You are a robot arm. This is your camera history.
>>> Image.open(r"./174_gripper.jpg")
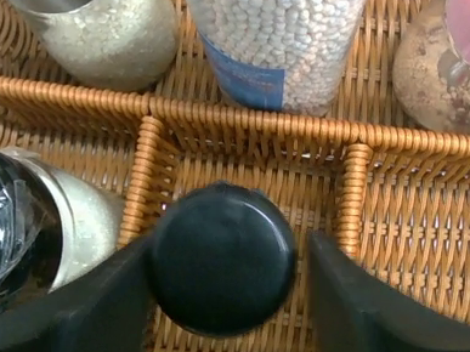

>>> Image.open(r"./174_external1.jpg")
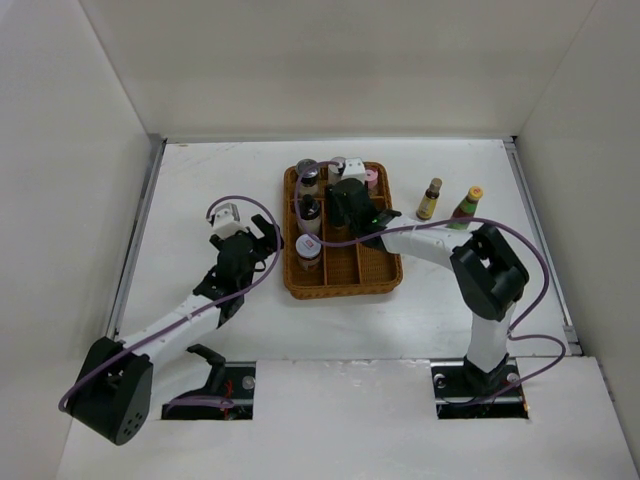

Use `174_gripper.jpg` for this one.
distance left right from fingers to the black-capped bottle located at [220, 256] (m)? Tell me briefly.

It comes to 0.002 m left.

